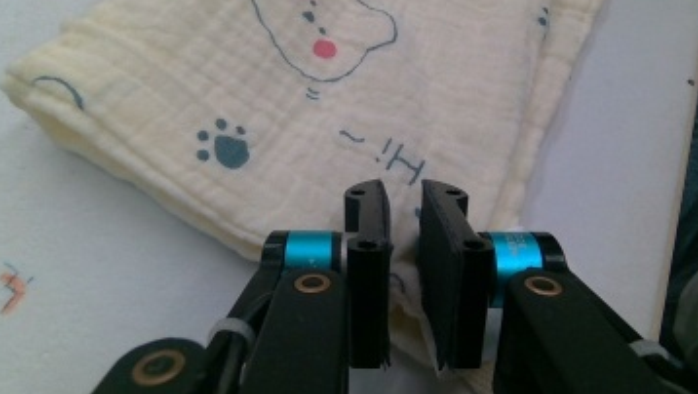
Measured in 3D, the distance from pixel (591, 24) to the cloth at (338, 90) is 11.5 centimeters.
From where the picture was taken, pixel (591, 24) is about 16.9 centimeters away.
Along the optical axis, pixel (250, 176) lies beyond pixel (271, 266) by 2.3 centimeters.
